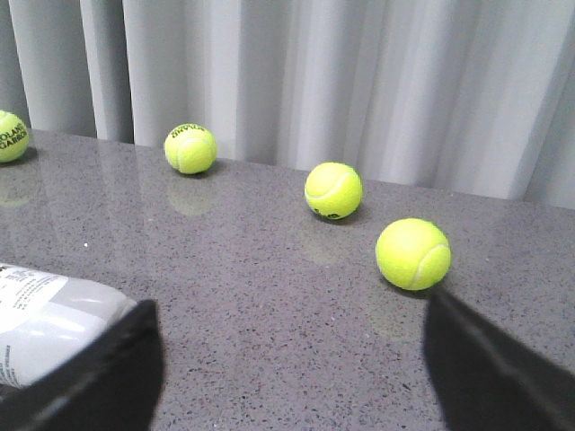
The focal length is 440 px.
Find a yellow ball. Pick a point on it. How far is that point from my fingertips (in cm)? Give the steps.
Where the fingertips would meet: pixel (296, 326), depth ≈ 11.7 cm
Yellow ball: pixel (411, 249), depth ≈ 39.2 cm
Ahead = object depth − fingertip depth = 39.2 − 11.7 = 27.5 cm
Right of the fingertips ≈ 11.0 cm
Down from the fingertips ≈ 0.7 cm
Straight-line distance = √(ahead² + right² + down²) = √(27.5² + 11.0² + 0.7²) = 29.6 cm
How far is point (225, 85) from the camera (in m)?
0.62
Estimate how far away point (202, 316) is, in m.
0.37
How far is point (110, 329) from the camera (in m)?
0.10
